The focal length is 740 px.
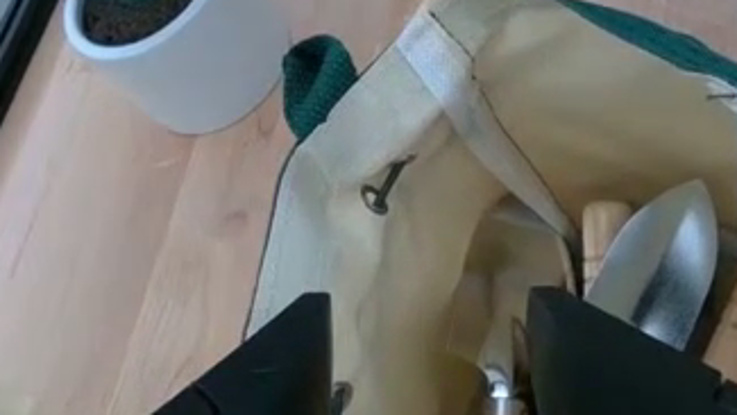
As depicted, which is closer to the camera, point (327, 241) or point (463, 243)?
point (327, 241)

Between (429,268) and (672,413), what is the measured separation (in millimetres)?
165

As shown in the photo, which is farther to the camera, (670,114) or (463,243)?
(463,243)

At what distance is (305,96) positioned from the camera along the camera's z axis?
0.658 ft

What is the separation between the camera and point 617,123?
0.735 feet

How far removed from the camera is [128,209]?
0.394 m

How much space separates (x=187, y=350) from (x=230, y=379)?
28.0cm

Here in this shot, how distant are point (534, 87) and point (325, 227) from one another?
0.077 metres

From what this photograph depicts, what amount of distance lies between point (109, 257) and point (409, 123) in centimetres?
23.7

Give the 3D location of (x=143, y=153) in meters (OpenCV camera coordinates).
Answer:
(-0.126, -0.031, 0.407)

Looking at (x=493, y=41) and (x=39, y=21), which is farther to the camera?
(x=39, y=21)

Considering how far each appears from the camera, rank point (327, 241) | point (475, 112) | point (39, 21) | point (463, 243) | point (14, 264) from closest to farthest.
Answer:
point (327, 241)
point (475, 112)
point (463, 243)
point (14, 264)
point (39, 21)

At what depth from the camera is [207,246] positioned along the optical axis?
364mm

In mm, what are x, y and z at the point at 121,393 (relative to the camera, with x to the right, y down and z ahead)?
(-117, 88, 346)

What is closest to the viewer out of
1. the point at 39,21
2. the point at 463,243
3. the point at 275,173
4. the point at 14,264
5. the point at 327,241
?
the point at 327,241

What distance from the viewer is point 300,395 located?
79 mm

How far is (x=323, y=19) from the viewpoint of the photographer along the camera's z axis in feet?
1.319

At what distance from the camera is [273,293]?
0.578 feet

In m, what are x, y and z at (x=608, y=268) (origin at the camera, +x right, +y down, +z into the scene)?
(0.078, 0.020, 0.241)

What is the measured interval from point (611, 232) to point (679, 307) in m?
0.032

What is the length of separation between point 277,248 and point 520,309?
106 millimetres

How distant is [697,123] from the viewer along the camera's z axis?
8.15 inches

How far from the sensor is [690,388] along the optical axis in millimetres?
73
